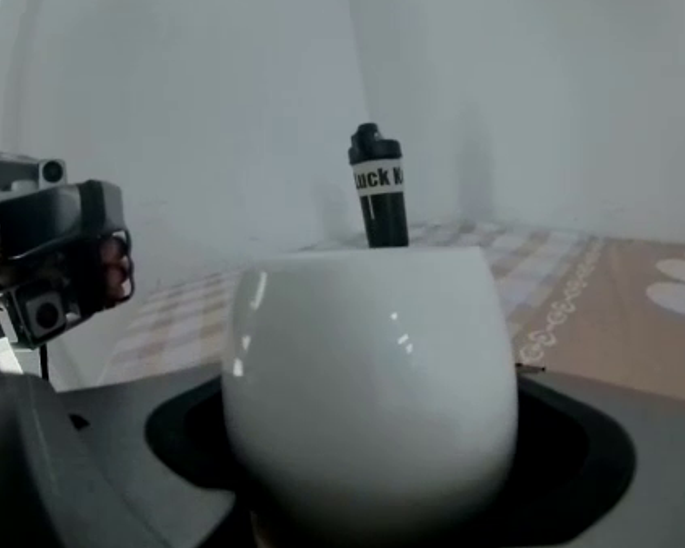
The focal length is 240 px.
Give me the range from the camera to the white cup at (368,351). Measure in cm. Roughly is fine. It's roughly 5cm from the lens.
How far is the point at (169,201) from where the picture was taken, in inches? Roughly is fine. Its depth is about 19in.
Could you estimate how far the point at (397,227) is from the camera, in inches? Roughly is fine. Depth: 15in.
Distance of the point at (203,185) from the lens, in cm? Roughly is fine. Around 51cm.
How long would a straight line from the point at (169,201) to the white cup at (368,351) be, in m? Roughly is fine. About 0.61m, straight-line.
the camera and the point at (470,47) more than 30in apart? No
